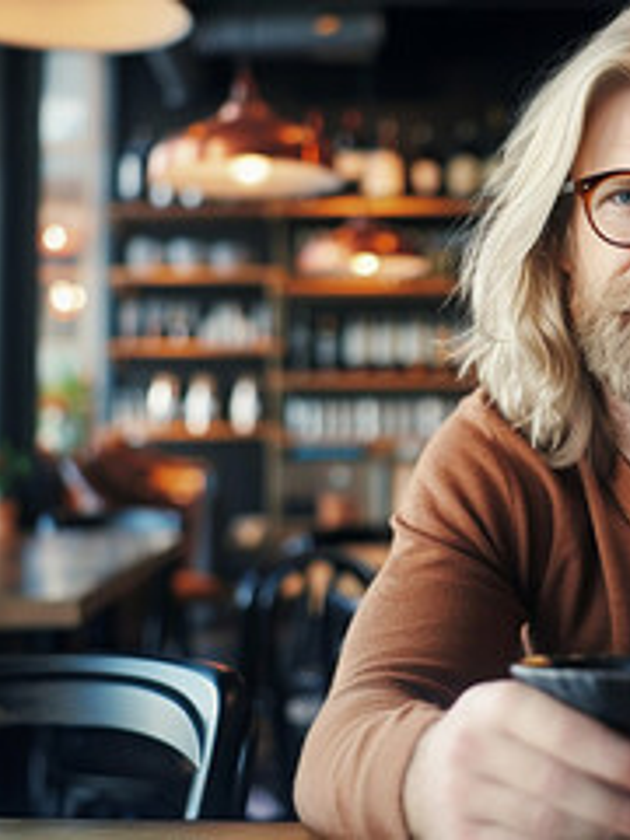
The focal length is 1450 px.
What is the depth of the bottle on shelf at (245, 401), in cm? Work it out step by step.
Opposite edges: (245, 375), (245, 434)
Physical span ≈ 34.9 cm
Span in pixels = 434 - 375 = 59 px
Depth = focal length · physical span / span in pixels = 1450 · 34.9 / 59 = 857.7 cm
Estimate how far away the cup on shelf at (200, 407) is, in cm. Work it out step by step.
Opposite edges: (199, 372), (199, 435)
Physical span ≈ 37.0 cm
Span in pixels = 435 - 372 = 63 px
Depth = focal length · physical span / span in pixels = 1450 · 37.0 / 63 = 851.6 cm
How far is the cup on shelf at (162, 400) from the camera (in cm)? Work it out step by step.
Opposite edges: (164, 371), (159, 424)
Physical span ≈ 31.1 cm
Span in pixels = √((164 - 159)² + (424 - 371)²) = 53 px
Depth = focal length · physical span / span in pixels = 1450 · 31.1 / 53 = 850.8 cm
